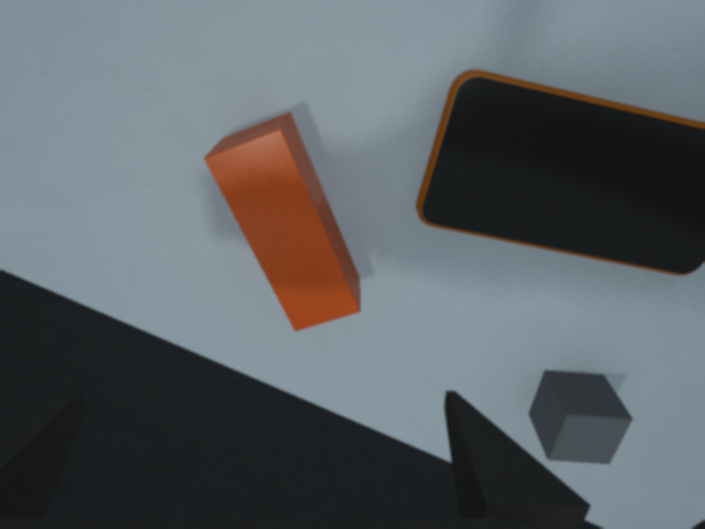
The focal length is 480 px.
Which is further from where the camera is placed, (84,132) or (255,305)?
(255,305)

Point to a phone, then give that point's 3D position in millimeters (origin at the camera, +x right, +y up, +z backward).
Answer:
(567, 174), at (98, 41, -219)

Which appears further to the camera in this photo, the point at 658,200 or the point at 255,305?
the point at 255,305

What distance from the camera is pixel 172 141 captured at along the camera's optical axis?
8.69 inches

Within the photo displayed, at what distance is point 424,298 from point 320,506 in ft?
4.632

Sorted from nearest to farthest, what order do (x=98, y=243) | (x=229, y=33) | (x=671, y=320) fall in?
(x=229, y=33)
(x=98, y=243)
(x=671, y=320)

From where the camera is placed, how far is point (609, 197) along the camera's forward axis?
22.4 cm

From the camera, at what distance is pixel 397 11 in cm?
19.5

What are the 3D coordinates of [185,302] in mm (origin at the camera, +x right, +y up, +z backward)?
(-92, -21, -264)

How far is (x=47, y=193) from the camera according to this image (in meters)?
0.233

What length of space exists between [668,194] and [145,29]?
242 mm

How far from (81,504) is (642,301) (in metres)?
1.717

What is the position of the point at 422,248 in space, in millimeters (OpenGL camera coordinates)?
(36, 8, -247)

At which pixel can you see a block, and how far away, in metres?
[287,221], 0.205 metres

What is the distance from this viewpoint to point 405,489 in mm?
1429

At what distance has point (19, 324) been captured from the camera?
114.4 cm

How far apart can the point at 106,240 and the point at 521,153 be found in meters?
0.206

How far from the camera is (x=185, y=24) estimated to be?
19.7cm

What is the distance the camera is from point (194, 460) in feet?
4.503
